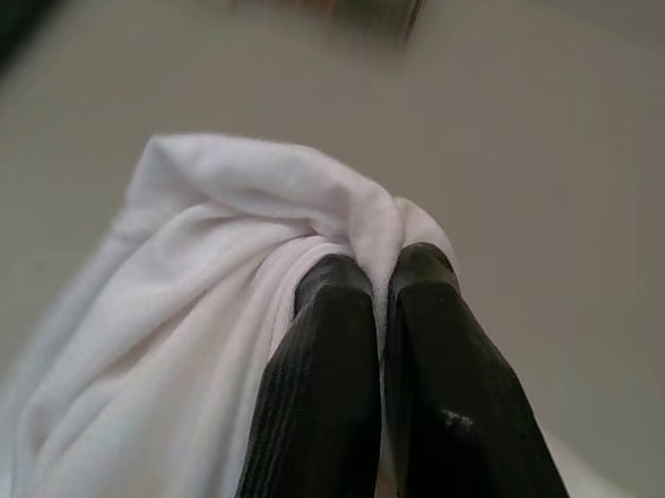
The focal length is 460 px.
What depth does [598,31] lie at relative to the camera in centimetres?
87.1

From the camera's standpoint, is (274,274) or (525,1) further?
(525,1)

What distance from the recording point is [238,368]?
0.302ft

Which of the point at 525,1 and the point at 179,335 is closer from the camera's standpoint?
the point at 179,335

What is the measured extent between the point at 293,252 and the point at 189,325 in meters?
0.028

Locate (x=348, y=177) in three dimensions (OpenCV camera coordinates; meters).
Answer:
(0.003, -0.015, 0.095)

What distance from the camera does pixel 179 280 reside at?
11.1cm

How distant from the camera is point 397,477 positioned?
7.1cm

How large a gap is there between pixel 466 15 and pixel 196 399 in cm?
96.3

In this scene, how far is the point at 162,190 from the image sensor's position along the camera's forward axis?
12.5 centimetres

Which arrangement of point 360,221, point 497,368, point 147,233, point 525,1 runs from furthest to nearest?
point 525,1
point 147,233
point 360,221
point 497,368

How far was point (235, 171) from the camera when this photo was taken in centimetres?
11.0

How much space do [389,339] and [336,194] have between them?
0.034m

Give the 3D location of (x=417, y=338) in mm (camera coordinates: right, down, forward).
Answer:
(12, 13, 66)

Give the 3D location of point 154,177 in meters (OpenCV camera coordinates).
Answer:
(-0.049, -0.019, 0.125)

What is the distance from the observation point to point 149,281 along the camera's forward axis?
11.5 centimetres

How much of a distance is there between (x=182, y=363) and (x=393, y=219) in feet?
0.172

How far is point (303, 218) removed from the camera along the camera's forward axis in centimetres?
10.6

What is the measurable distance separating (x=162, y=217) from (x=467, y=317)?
9.1cm

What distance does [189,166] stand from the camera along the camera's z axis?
116mm

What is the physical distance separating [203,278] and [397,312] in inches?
2.11

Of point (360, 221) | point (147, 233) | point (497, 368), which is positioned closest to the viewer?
point (497, 368)
